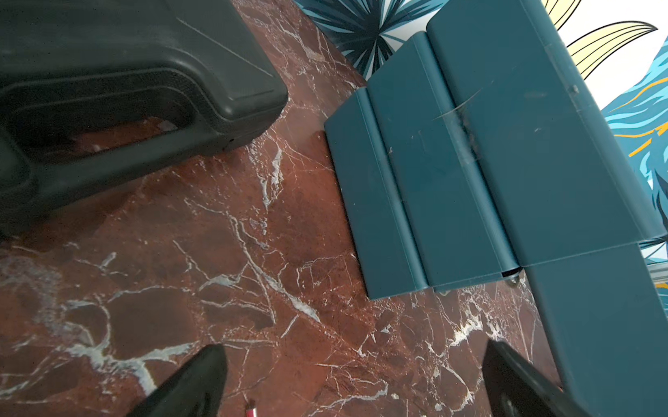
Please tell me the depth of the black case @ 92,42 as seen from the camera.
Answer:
Approx. 0.145 m
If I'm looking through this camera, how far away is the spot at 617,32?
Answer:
Approx. 0.353 m
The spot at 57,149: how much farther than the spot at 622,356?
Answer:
Approx. 0.030 m
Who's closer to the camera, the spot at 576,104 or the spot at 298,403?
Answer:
The spot at 576,104
